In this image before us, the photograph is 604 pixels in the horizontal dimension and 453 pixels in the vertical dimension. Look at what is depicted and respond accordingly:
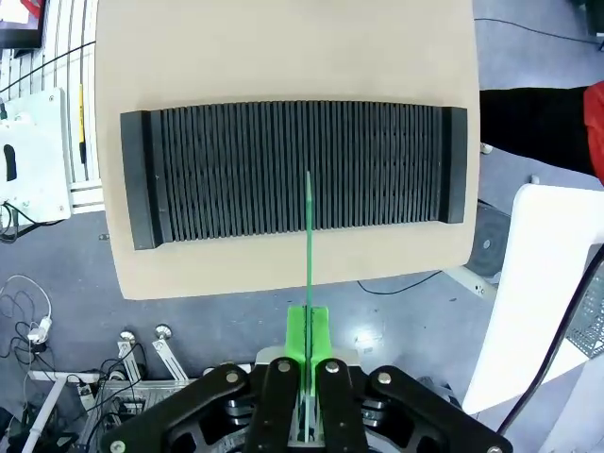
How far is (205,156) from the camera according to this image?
414 millimetres

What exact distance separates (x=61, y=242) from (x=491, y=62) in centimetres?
225.0

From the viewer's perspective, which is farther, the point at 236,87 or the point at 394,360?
the point at 394,360

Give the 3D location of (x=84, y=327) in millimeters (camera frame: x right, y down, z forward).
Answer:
(-1055, 449, 1360)

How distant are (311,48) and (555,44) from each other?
2.081 m

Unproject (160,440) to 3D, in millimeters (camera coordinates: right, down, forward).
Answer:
(-37, 54, 73)

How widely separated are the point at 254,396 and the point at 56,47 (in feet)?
2.263

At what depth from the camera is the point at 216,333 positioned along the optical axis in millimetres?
1499

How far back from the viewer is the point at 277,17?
0.399m

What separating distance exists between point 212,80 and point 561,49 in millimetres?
2266

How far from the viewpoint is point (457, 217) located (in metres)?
0.487

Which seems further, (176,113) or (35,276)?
(35,276)

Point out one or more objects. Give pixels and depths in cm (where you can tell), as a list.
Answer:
- BCB (310, 227)
- rack (216, 170): 42.2 cm

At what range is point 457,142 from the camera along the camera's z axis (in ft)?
1.488

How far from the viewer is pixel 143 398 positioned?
52.97 inches

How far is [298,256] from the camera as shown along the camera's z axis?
1.646 feet

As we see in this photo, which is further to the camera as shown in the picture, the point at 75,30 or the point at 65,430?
the point at 65,430

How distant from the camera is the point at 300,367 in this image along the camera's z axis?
112 millimetres
